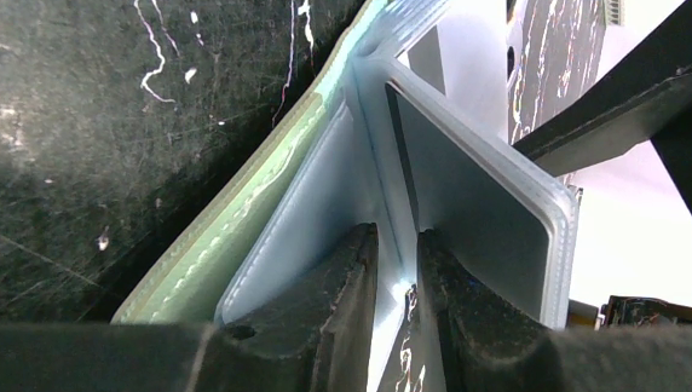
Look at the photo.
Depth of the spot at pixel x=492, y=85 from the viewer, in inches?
Around 6.3 inches.

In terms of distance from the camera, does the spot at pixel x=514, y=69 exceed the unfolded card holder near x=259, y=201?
yep

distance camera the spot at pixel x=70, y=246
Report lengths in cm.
Estimated at 7.8 centimetres.

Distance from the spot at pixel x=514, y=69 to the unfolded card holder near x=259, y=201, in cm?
Best guess: 20.3 centimetres.

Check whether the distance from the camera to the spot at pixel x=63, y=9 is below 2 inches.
nope

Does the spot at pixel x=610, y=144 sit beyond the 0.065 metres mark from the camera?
yep

